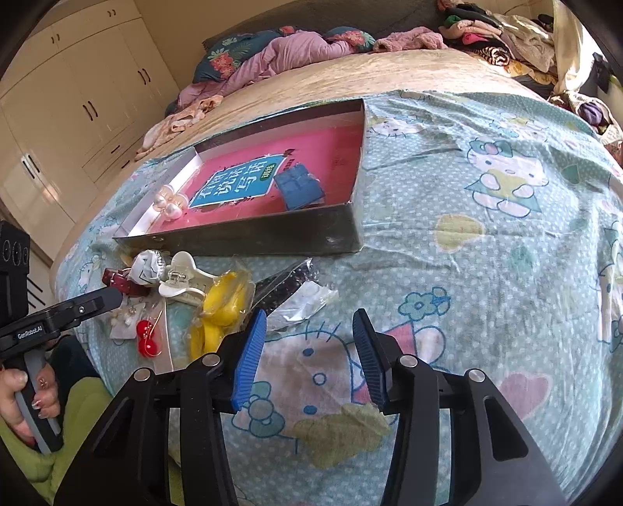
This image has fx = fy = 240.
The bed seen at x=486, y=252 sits 12.1 centimetres from the camera.
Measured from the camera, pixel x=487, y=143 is 17.1 centimetres away.
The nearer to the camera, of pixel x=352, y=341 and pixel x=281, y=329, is pixel x=352, y=341.
